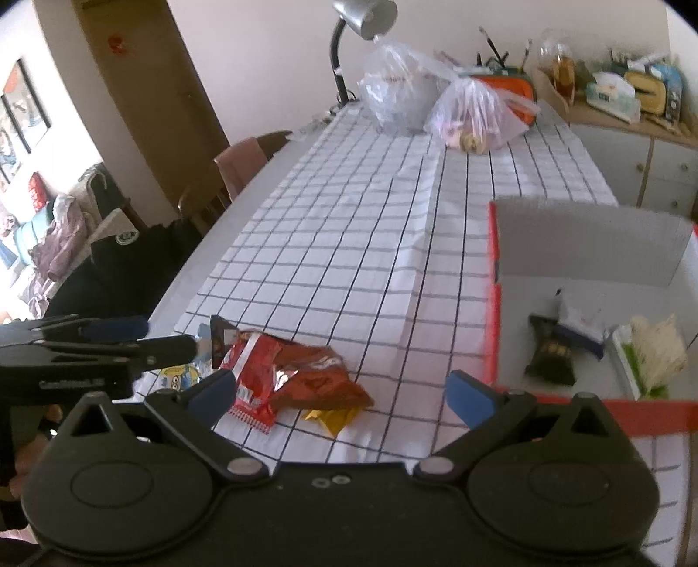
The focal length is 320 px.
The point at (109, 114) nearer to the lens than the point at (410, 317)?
No
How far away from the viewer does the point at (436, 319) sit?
About 352 mm
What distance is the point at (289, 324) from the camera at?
About 405 mm
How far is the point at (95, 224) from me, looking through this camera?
About 1524 mm
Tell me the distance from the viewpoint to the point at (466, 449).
About 61 mm
